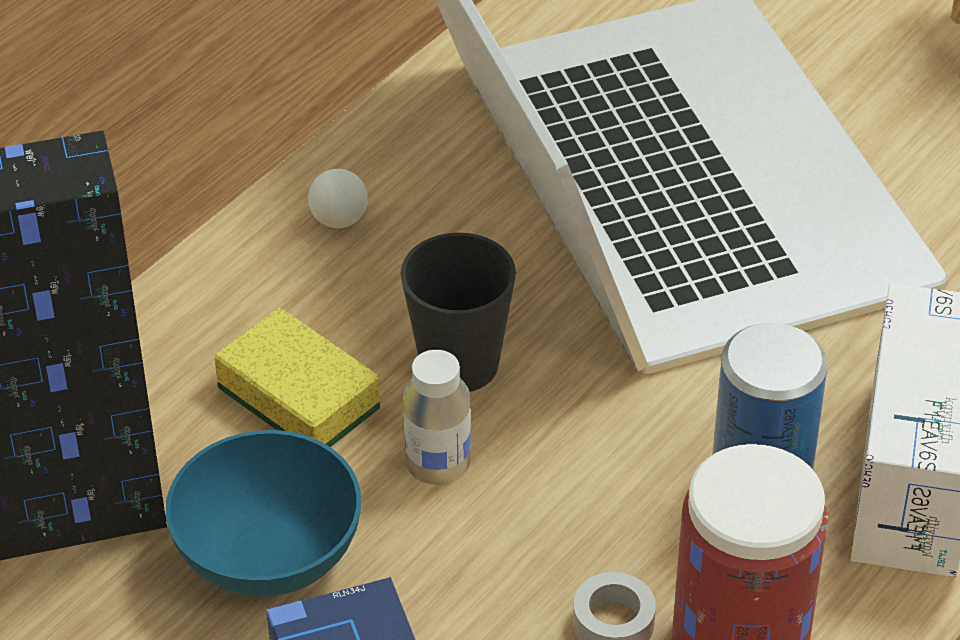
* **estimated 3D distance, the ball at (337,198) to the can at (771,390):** 40 centimetres
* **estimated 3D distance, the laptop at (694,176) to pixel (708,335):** 16 centimetres
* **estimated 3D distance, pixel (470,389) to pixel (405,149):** 25 centimetres
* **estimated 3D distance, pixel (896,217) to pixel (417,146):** 36 centimetres
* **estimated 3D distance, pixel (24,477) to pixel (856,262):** 61 centimetres
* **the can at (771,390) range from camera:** 155 centimetres
